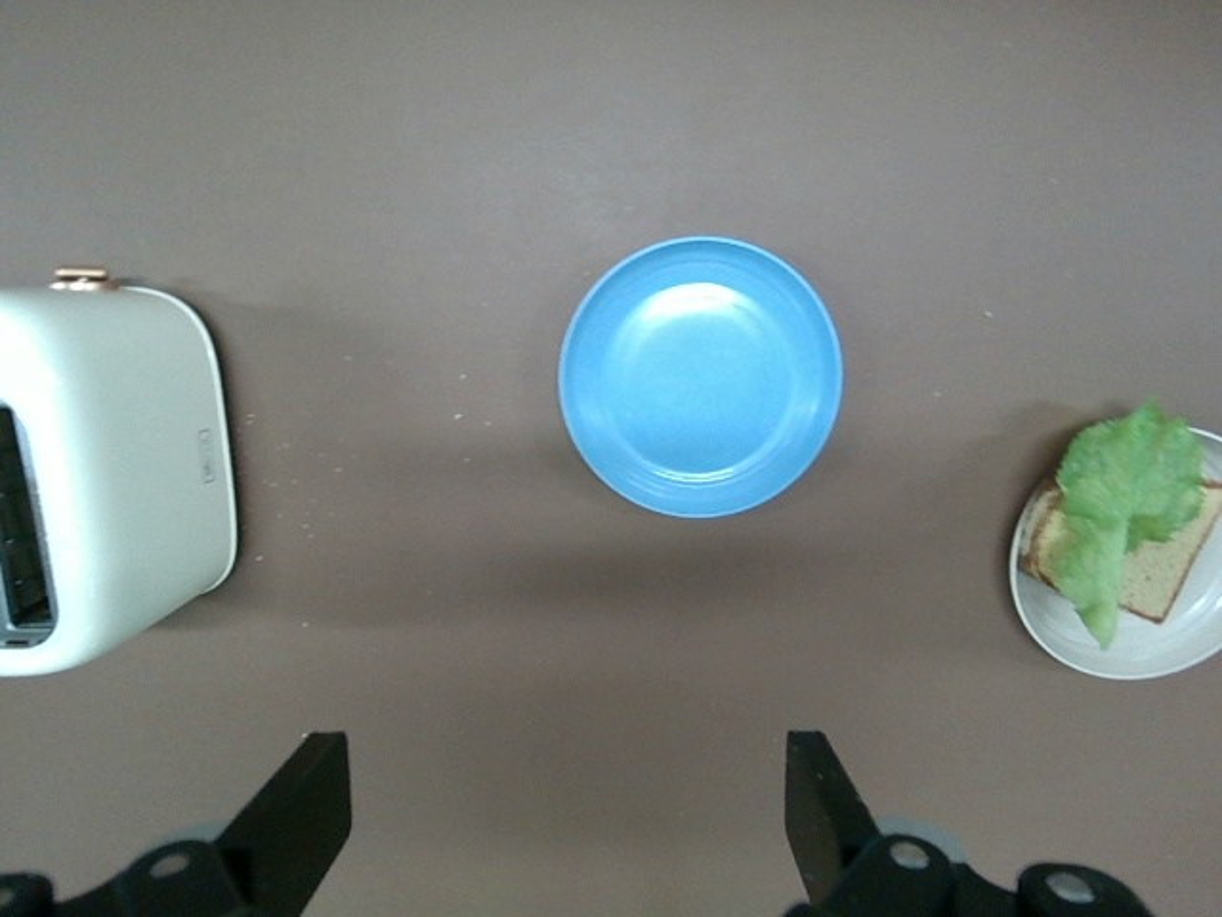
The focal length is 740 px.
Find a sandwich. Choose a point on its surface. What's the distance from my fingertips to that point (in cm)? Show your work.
Where the fingertips would meet: at (570, 746), depth ≈ 16.4 cm
Sandwich: at (1117, 530), depth ≈ 48.8 cm
Forward = object depth − fingertip depth = 48.8 − 16.4 = 32.4 cm
Right of the fingertips ≈ 34.4 cm
Down from the fingertips ≈ -2.0 cm
Straight-line distance = √(forward² + right² + down²) = √(32.4² + 34.4² + (-2.0)²) = 47.3 cm
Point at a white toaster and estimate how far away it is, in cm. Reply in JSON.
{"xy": [117, 478], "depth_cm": 43.0}
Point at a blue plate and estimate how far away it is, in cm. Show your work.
Position in the image: (701, 371)
Edges: (560, 377), (841, 377)
Apparent size = 841 − 560 = 281 px
Physical size ≈ 19.8 cm
Depth = focal length × physical size ÷ apparent size = 740 × 19.8 ÷ 281 = 52.1 cm
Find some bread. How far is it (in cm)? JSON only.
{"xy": [1156, 564], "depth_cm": 54.4}
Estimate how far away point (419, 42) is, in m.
0.500
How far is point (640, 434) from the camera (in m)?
0.548
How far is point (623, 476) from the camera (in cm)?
54.6
